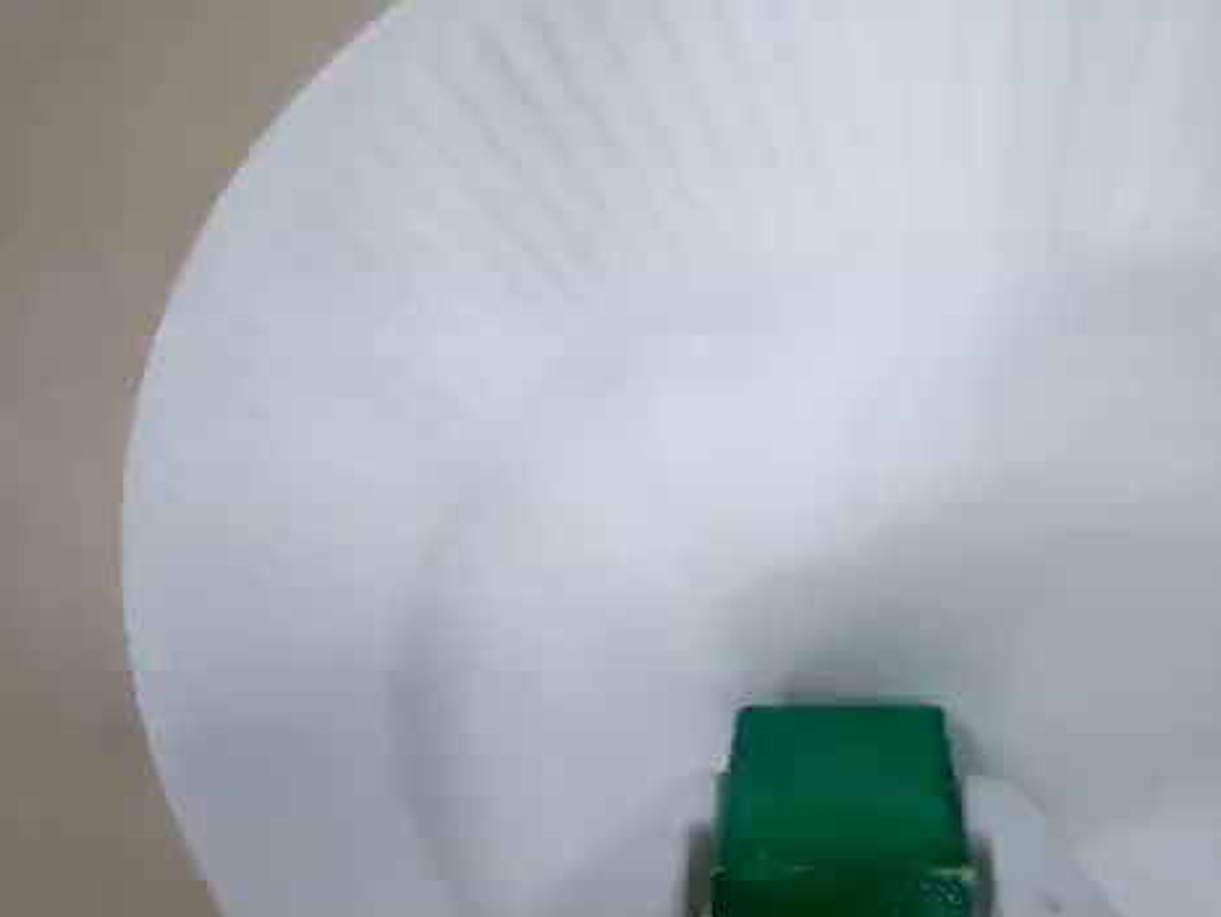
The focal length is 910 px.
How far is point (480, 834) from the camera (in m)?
0.09
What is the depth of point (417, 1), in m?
0.06
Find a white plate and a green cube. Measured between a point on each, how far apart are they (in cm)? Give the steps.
White plate: at (1012, 260), depth ≈ 5.7 cm
Green cube: at (842, 879), depth ≈ 5.9 cm
Difference across the image ≈ 4.1 cm
Depth difference = 5.9 − 5.7 = 0.2 cm
Distance = √(difference across the image² + depth difference²) = √(4.1² + 0.2²) = 4.1 cm
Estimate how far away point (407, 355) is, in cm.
6.6
